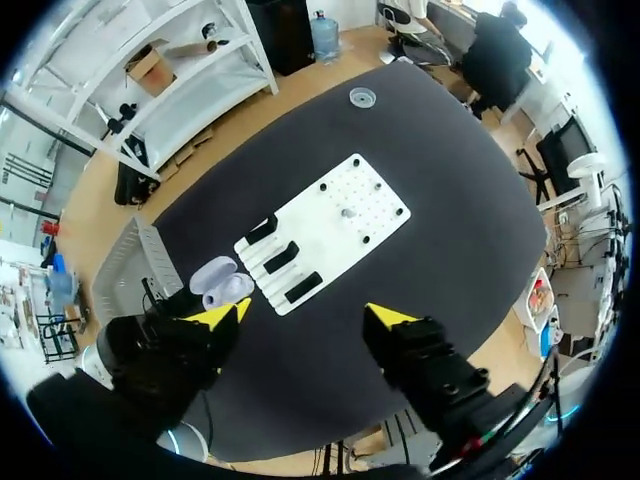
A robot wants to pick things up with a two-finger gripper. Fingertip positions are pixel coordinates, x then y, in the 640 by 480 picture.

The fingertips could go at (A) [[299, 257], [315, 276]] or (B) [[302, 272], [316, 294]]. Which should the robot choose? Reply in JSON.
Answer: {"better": "B", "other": "finger_hits_object"}

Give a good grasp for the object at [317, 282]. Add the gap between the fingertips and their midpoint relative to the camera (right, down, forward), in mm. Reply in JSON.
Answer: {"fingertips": [[297, 276], [312, 296]], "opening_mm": 42, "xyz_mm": [-4, 90, 349]}

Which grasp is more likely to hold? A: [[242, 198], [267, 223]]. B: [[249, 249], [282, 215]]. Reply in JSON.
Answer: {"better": "B", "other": "finger_hits_object"}

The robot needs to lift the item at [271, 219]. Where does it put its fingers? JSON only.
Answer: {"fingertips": [[258, 222], [271, 241]]}

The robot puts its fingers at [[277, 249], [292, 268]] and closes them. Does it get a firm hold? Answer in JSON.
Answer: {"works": true}

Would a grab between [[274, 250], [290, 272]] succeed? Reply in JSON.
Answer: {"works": true}

